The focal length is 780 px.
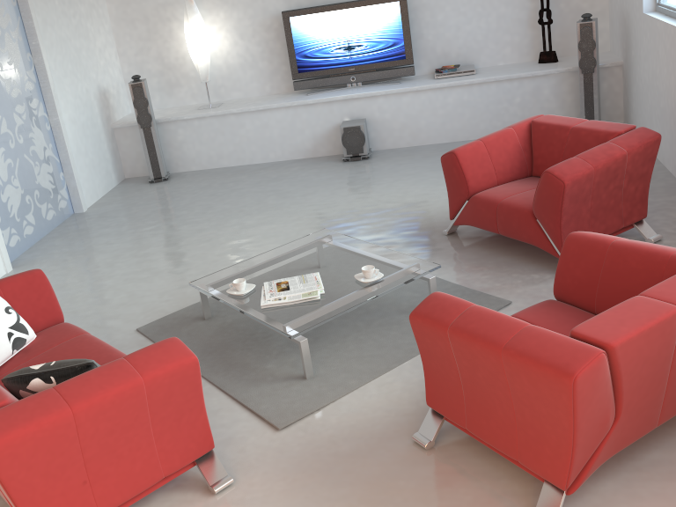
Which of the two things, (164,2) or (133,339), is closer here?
(133,339)

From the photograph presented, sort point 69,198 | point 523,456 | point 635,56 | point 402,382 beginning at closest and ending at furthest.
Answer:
point 523,456 < point 402,382 < point 635,56 < point 69,198

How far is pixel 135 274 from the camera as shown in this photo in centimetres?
605

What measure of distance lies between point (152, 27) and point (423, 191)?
13.2 ft

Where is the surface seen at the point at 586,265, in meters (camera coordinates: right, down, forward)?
(1.16, 0.05, 3.69)

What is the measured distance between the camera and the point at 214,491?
3.42 meters

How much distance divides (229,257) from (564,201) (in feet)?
8.59

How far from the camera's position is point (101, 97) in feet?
27.9

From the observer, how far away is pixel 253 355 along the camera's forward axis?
4.54 m

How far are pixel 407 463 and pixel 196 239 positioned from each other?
3.63 m

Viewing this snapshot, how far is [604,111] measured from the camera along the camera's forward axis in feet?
26.4

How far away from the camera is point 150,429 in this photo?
3.26m

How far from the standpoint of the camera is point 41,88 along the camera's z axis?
24.4ft

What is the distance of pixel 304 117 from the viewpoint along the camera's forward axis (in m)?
8.44

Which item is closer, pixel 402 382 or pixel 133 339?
pixel 402 382

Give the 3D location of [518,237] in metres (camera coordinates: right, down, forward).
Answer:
(1.18, -0.11, 5.14)

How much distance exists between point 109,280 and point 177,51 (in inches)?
153

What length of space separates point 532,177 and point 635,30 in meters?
2.45

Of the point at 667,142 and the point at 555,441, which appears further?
the point at 667,142

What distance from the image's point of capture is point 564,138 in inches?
215

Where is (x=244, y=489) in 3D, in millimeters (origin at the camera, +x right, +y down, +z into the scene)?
(-409, 1028, 3437)

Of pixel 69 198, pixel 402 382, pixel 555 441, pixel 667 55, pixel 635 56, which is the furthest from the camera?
pixel 69 198

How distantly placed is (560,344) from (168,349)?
5.18 ft
